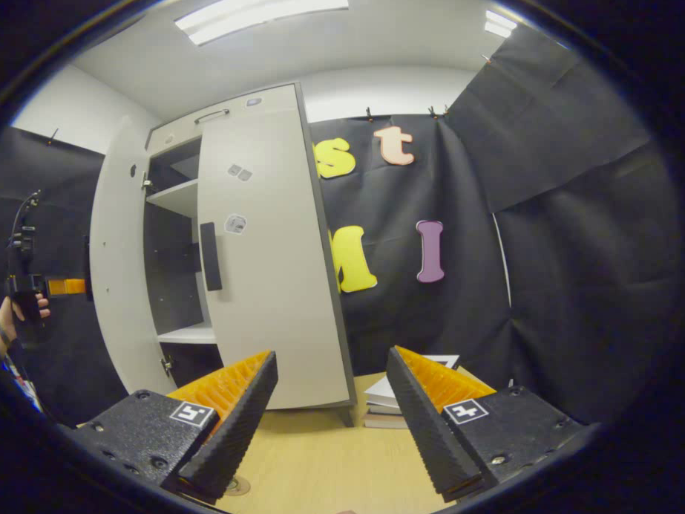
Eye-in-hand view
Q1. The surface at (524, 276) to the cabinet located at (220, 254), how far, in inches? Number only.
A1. 44.0

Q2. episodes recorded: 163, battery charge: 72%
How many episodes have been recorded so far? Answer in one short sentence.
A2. So far, 163 episodes have been recorded.

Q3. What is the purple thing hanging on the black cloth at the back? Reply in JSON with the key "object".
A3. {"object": "a letter cutout"}

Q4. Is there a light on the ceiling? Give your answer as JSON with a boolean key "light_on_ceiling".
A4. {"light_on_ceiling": true}

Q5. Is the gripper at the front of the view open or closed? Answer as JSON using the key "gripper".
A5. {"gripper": "open"}

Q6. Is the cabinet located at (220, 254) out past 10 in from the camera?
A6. Yes

